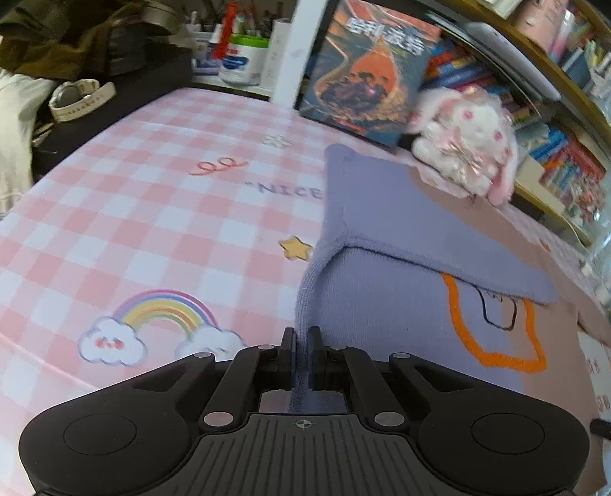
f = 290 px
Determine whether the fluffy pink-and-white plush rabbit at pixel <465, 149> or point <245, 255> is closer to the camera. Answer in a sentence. The fluffy pink-and-white plush rabbit at pixel <465, 149> and point <245, 255> differ in depth, and the closer of them is point <245, 255>.
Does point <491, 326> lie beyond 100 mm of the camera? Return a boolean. True
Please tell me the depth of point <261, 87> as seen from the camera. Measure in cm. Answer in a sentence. Point <261, 87> sits 50.4 cm from the camera.
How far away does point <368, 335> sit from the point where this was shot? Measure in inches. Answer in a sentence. The range from the camera to point <368, 335> is 6.8 in.
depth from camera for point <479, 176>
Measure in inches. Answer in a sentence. Seen from the camera, point <479, 176> lies at a depth of 16.4 in.
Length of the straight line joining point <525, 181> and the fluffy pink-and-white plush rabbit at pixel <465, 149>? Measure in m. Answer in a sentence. The direct distance between point <525, 181> and the fluffy pink-and-white plush rabbit at pixel <465, 149> works out to 0.274 m.
